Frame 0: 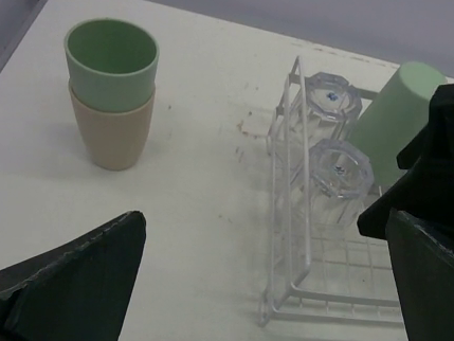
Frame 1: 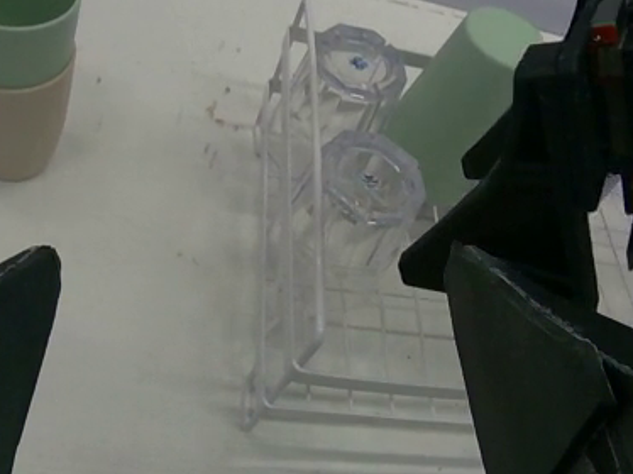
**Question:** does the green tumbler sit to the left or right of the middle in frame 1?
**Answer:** Right

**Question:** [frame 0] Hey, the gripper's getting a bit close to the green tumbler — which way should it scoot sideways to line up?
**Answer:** Right

